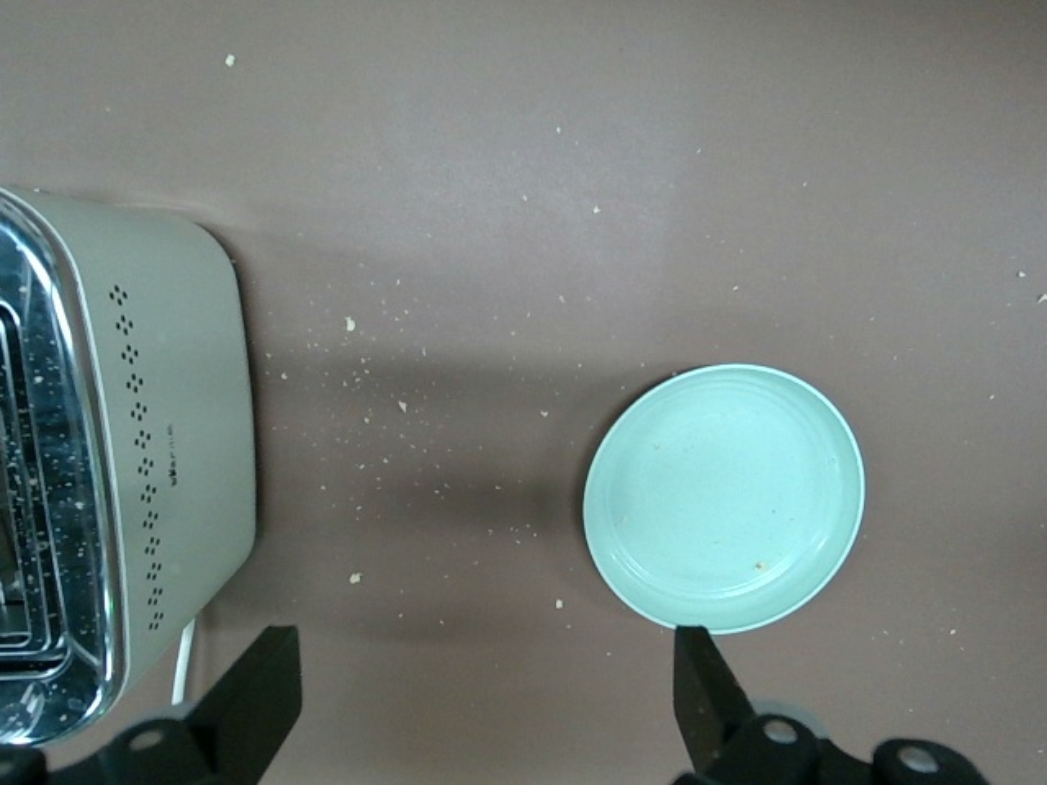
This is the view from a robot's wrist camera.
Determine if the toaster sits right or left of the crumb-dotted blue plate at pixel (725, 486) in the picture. left
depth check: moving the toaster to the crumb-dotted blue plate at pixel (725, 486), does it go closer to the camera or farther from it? farther
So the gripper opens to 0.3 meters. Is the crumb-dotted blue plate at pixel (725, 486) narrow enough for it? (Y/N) Y
